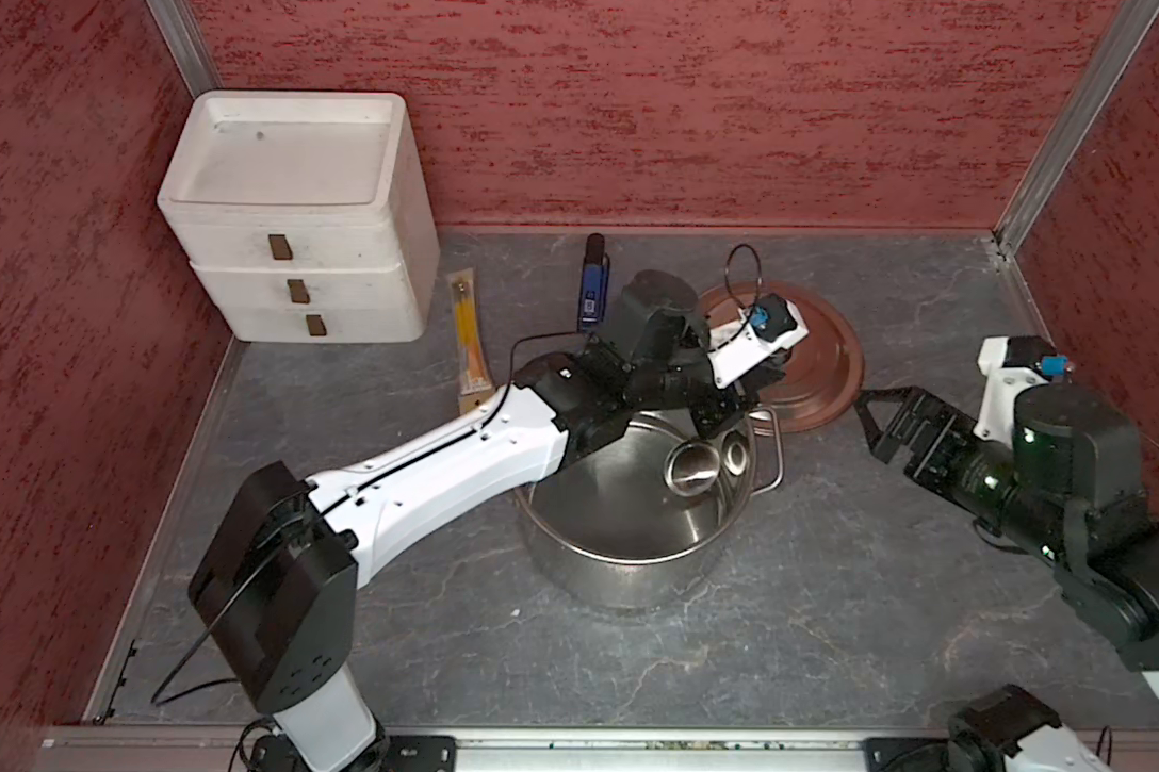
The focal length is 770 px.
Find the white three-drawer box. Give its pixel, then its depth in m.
(299, 215), 0.914 m
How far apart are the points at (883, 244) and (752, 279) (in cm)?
23.2
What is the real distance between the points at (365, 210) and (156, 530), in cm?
48.6
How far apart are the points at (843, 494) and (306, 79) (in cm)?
89.9
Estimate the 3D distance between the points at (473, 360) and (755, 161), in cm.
51.3
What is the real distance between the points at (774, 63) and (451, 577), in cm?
76.6
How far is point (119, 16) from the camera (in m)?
0.888
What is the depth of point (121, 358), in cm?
89.4
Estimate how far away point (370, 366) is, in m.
1.067
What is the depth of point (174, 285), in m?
0.990
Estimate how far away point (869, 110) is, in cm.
109.8
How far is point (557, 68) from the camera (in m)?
1.042
